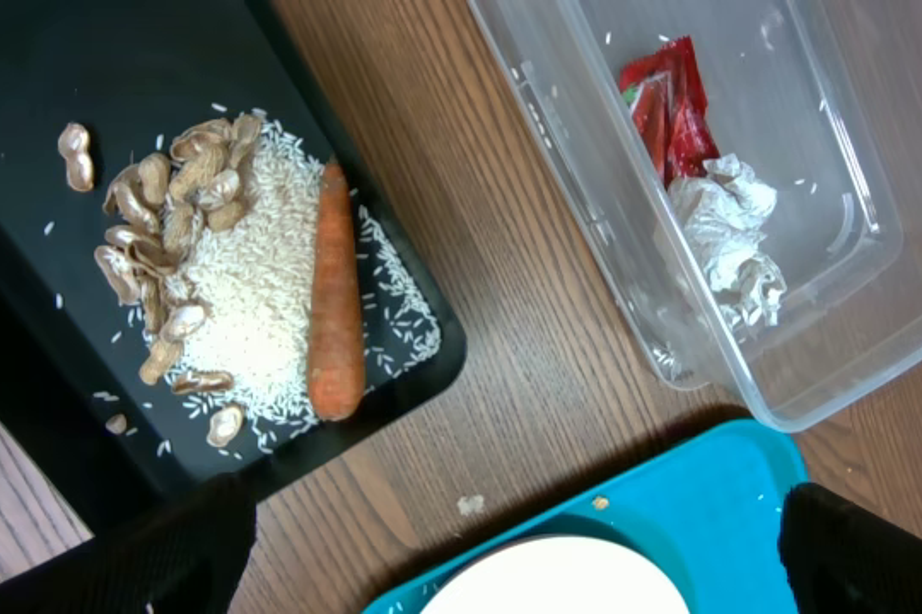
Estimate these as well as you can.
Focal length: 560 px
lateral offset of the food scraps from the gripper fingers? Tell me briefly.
Approximately 130 mm left.
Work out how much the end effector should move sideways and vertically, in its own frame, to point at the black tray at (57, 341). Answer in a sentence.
Move the gripper 220 mm left and 57 mm down.
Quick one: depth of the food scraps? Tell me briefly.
Estimated at 270 mm.
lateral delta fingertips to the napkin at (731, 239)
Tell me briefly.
About 99 mm right.
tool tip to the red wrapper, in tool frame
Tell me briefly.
79 mm right, 42 mm up and 237 mm forward.
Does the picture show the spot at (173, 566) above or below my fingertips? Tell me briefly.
In the picture, the spot at (173, 566) is below the fingertips.
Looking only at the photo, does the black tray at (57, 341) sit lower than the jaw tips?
No.
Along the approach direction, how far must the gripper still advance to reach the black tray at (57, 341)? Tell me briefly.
156 mm or so.
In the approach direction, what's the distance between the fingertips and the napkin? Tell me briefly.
About 176 mm along the axis.
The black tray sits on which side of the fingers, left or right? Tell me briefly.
Left, judging by the image.
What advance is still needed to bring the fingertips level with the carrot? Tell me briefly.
174 mm in the pointing direction.
